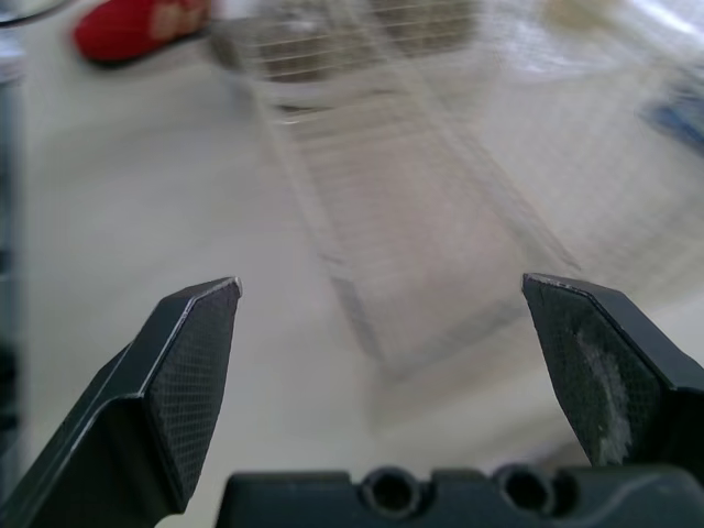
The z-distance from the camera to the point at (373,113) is 40.9 cm.
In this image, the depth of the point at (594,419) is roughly 7.3 cm.
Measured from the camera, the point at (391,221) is 34.8 cm away.
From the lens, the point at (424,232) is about 34.3 cm away.
